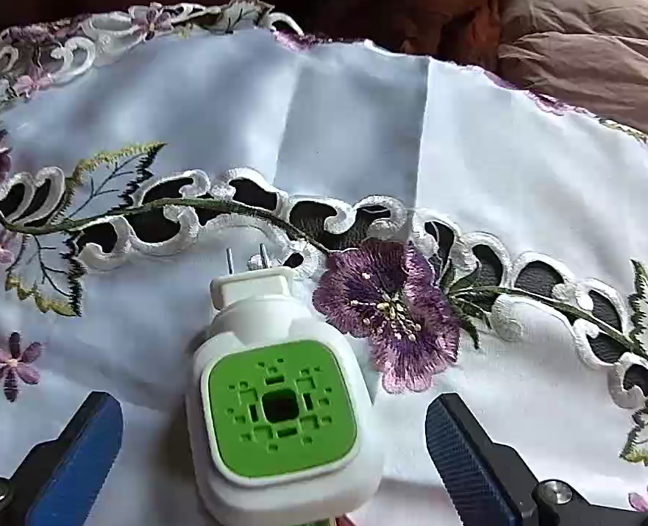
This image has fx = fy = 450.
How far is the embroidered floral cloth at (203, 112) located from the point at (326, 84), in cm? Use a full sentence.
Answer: The embroidered floral cloth at (203, 112) and the point at (326, 84) are 6.4 cm apart.
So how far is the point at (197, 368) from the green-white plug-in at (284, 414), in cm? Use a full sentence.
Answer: The vector from the point at (197, 368) to the green-white plug-in at (284, 414) has a length of 2.7 cm.
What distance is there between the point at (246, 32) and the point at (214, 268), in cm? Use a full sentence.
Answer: In the real scene, the point at (246, 32) and the point at (214, 268) are separated by 16.1 cm, point to point.
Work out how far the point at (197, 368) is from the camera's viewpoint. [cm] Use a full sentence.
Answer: The distance between the camera and the point at (197, 368) comes out to 11.5 cm.
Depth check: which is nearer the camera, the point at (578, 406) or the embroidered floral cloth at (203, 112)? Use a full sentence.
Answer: Between the embroidered floral cloth at (203, 112) and the point at (578, 406), the nearer to the camera turns out to be the point at (578, 406).
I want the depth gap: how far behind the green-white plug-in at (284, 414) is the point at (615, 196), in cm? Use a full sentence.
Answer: The camera's distance to the point at (615, 196) is greater than its distance to the green-white plug-in at (284, 414) by 9.1 cm.
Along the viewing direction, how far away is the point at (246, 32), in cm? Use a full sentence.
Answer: The point at (246, 32) has a depth from the camera of 24.3 cm.
